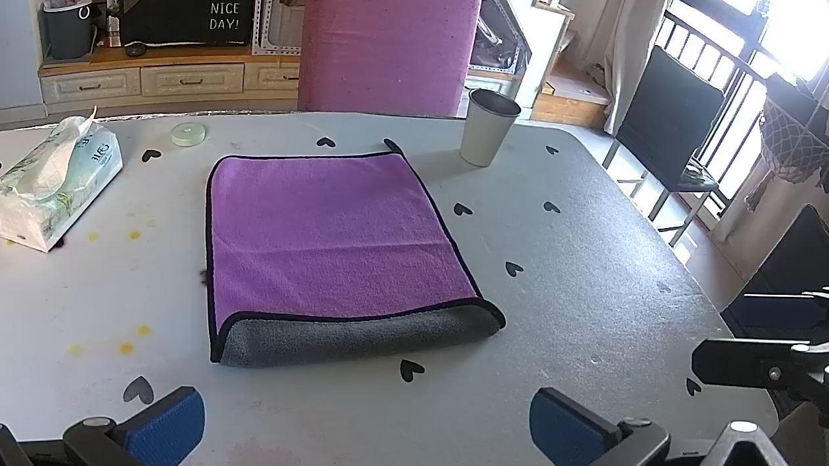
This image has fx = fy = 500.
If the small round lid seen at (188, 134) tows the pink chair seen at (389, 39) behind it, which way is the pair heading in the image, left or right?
left
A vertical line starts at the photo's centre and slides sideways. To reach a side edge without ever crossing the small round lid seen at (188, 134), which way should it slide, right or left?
right
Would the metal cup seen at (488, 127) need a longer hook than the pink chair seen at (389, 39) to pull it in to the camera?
no
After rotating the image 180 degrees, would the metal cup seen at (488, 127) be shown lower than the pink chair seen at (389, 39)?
no
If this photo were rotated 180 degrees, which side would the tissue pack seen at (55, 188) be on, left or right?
right
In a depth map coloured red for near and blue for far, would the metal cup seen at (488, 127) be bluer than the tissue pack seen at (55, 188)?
yes
